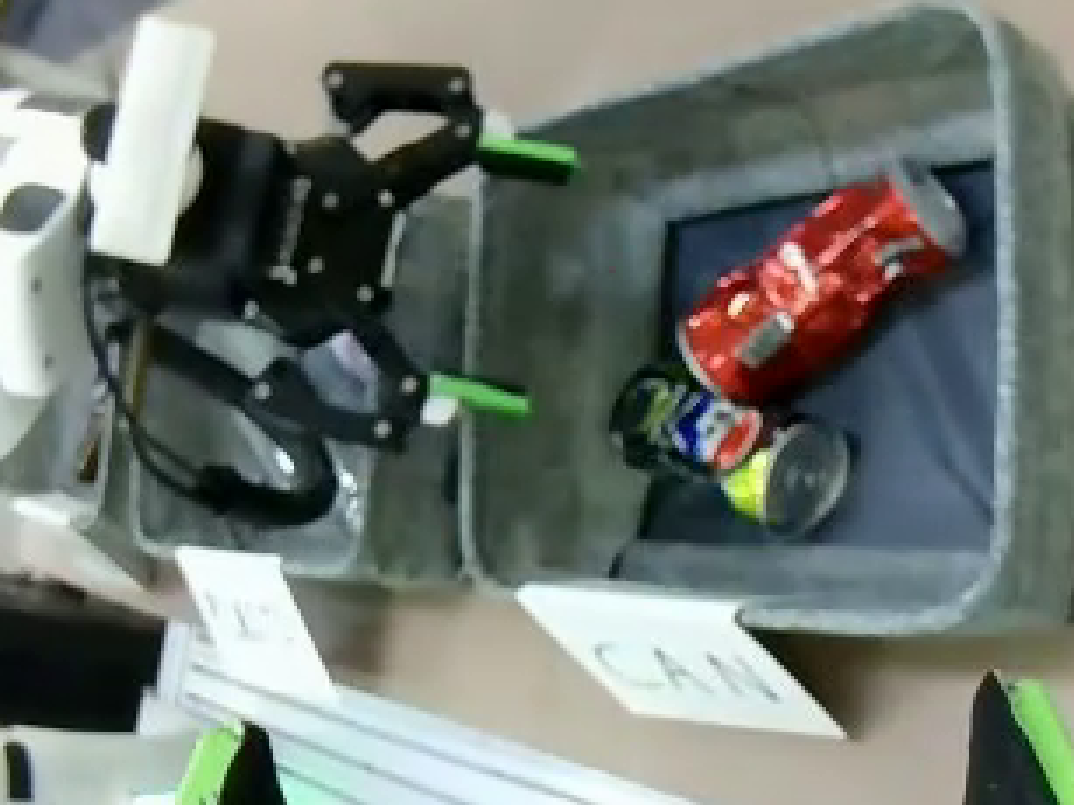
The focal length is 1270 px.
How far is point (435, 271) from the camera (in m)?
0.694
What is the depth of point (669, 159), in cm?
61.2
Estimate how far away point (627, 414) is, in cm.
61.1
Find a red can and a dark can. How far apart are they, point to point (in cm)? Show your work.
Red can: pixel (785, 316), depth ≈ 54.1 cm
Dark can: pixel (778, 467), depth ≈ 53.7 cm
Gap in the image plane ≈ 6.5 cm
Depth gap = 54.1 − 53.7 = 0.4 cm
Distance = √(gap in the image plane² + depth gap²) = √(6.5² + 0.4²) = 6.5 cm
